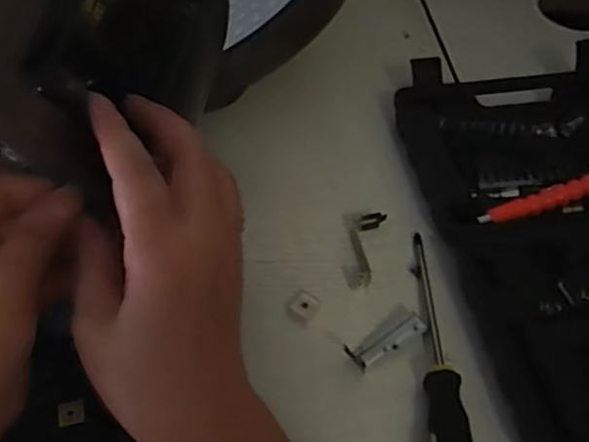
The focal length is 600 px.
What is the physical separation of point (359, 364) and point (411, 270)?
87 mm

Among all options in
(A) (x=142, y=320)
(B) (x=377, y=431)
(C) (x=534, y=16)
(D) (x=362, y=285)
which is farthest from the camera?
(C) (x=534, y=16)

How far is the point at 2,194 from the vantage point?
0.245 meters

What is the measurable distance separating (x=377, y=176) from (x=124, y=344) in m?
0.319

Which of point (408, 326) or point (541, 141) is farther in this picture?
point (541, 141)

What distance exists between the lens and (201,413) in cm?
21.9

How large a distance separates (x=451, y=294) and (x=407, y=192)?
10.3 cm

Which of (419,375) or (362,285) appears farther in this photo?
(362,285)

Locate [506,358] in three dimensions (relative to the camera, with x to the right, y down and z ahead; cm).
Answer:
(13.2, 8.6, 36.7)

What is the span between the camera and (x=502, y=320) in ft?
1.256

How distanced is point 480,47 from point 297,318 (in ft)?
1.238

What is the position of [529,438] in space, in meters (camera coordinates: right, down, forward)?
(0.137, 0.127, 0.338)

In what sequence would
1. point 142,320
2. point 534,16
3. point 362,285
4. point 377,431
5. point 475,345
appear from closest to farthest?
1. point 142,320
2. point 377,431
3. point 475,345
4. point 362,285
5. point 534,16

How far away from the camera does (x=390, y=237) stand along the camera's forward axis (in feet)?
1.487

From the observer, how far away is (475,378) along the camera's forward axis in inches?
14.84

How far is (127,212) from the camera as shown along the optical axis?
0.725 feet

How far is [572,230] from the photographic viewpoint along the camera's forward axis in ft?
1.424

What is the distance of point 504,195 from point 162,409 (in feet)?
1.104

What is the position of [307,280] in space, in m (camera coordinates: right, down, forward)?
(0.009, 0.043, 0.425)

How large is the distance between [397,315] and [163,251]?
0.222m

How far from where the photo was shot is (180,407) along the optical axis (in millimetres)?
218

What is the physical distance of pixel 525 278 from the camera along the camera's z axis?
16.11 inches

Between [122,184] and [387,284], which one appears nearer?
[122,184]
